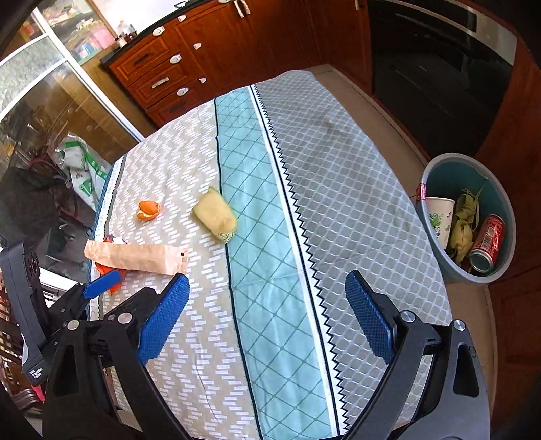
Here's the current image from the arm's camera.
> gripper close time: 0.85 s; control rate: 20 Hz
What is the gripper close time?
0.85 s
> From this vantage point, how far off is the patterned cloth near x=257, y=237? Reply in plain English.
The z-distance from the camera to the patterned cloth near x=257, y=237 is 24.0 cm.
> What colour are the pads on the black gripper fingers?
The pads on the gripper fingers are blue.
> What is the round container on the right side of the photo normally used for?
It is normally used for holding rubbish.
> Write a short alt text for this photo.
A gripper's view of a table with a patterned cloth and a few small items on it, with a bin and wooden cabinets nearby.
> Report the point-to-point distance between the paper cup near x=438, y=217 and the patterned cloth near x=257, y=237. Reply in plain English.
Measured point to point, the paper cup near x=438, y=217 and the patterned cloth near x=257, y=237 are 28.4 cm apart.
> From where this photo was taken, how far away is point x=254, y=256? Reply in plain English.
The distance between the lens and point x=254, y=256 is 23.1 cm.
